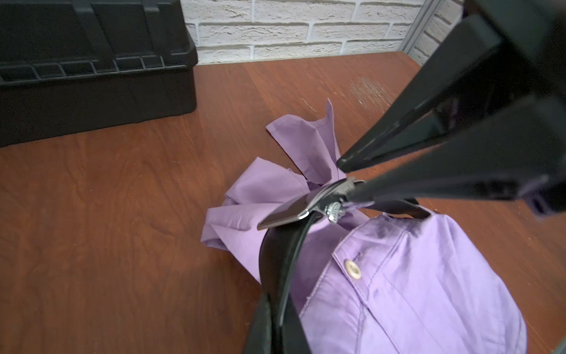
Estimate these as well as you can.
Operator: The surface at (382, 270) is how far from the camera in inches? Return JSON.
Robot: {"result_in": 6.6}
Operator: How much more remote from the camera is the surface at (514, 280) than the surface at (393, 224) in inches? Return JSON.
Robot: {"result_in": 6.0}
Operator: The surface at (118, 251) — depth in inches? Return JSON.
Robot: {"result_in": 9.9}
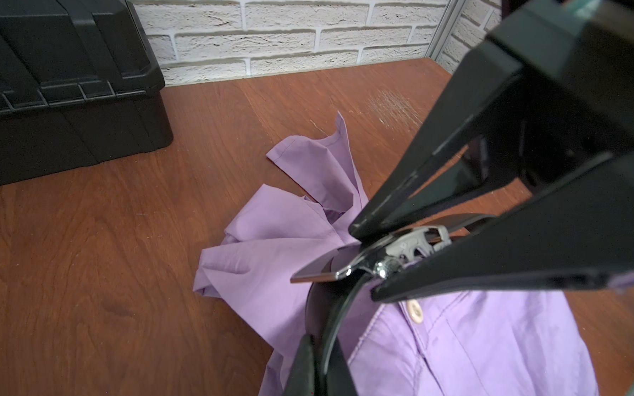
Operator: The surface at (151, 62) is how far from the camera in inches? Return JSON.
Robot: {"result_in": 11.8}
Operator: How much more remote from the camera is the surface at (332, 32) than the surface at (339, 172) in inches? Return JSON.
Robot: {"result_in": 8.9}
Operator: The surface at (127, 188) — depth in inches? Return JSON.
Robot: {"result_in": 12.9}
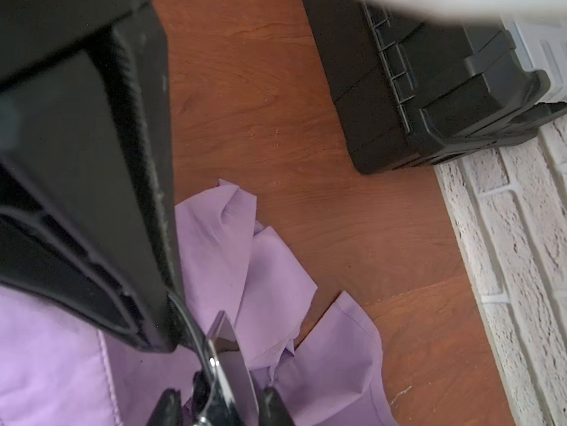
Operator: The surface at (147, 15) is how far from the camera in inches? Return JSON.
Robot: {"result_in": 2.6}
Operator: How much more remote from the camera is the surface at (477, 277) than the surface at (440, 405) in inches? Return JSON.
Robot: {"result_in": 4.5}
Operator: The surface at (422, 258) — depth in inches? Return JSON.
Robot: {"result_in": 19.0}
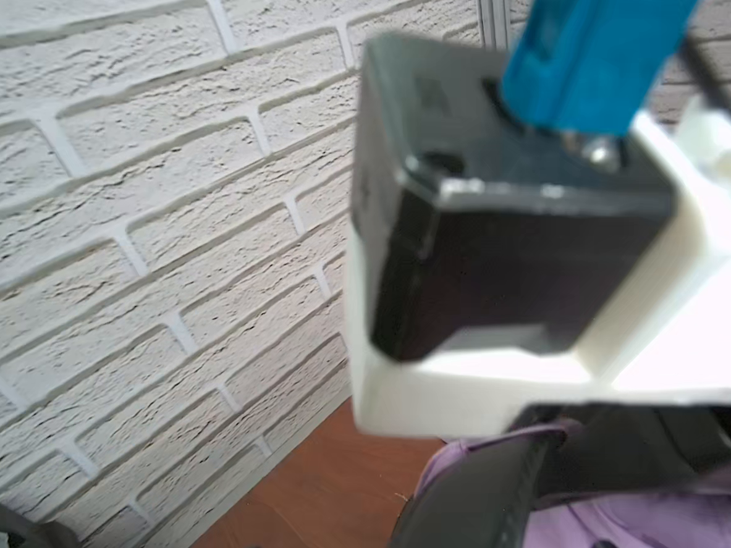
Operator: The surface at (293, 204) is how far from the camera in inches? Return JSON.
Robot: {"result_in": 21.1}
Operator: The surface at (62, 301) — depth in inches? Return JSON.
Robot: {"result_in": 16.3}
